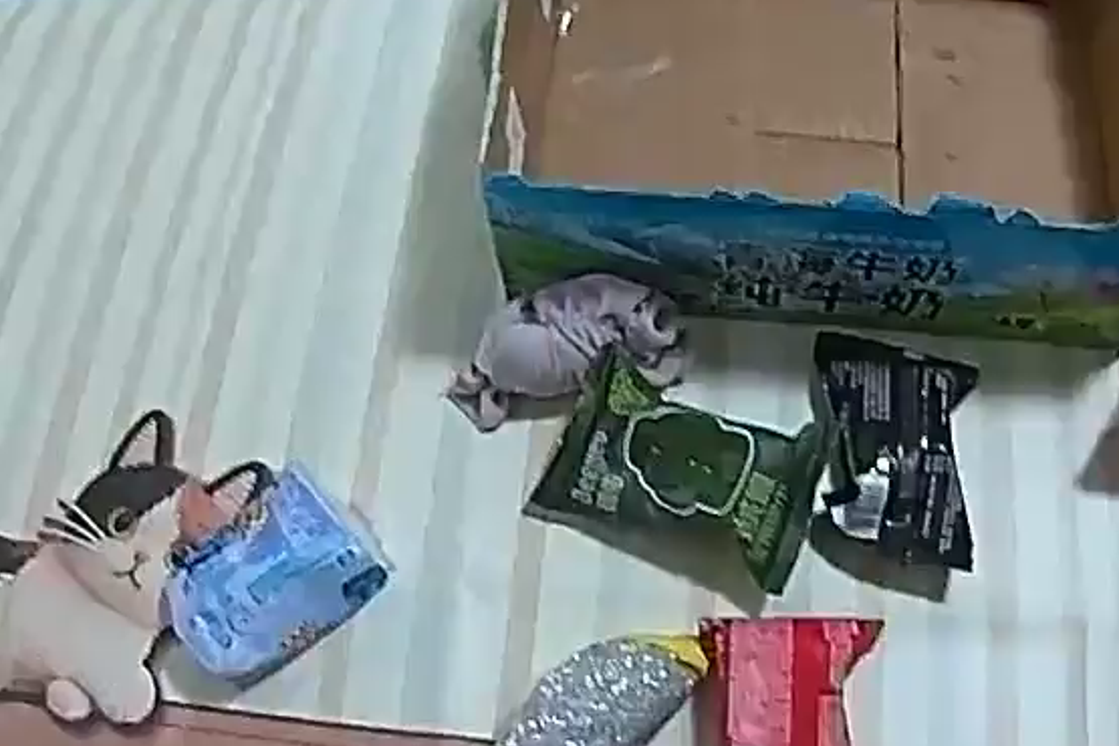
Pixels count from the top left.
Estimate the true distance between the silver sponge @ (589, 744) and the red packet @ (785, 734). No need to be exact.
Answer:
8 centimetres
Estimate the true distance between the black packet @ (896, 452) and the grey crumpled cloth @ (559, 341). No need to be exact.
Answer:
17 centimetres
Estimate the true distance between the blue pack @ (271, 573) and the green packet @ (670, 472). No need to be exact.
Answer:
19 centimetres
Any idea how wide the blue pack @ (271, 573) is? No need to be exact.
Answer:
7 centimetres
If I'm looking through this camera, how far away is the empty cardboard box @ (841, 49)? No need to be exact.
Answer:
70 centimetres
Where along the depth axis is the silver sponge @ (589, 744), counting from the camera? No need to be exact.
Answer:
52 centimetres
